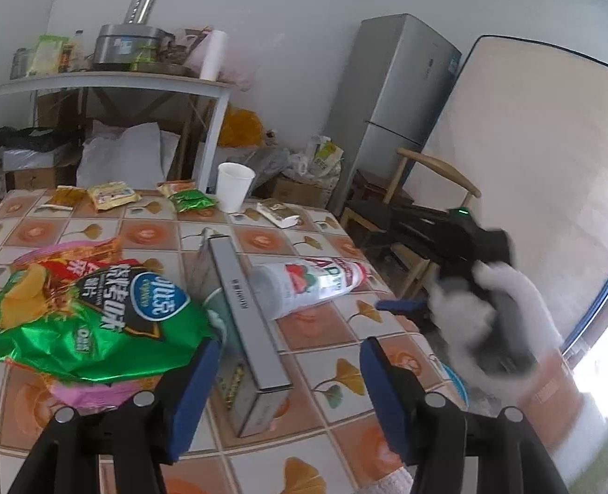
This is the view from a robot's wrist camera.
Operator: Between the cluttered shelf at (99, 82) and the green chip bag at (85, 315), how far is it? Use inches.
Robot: About 36.6 in apart.
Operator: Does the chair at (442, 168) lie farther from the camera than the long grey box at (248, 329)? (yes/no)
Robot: yes
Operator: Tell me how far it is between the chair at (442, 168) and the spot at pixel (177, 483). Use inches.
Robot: Estimated: 53.7 in.
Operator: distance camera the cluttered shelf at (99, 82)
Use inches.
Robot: About 25.9 in from the camera.
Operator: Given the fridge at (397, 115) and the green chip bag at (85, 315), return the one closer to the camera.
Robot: Closer: the green chip bag
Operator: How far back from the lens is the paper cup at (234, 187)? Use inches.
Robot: Somewhere near 20.7 in.
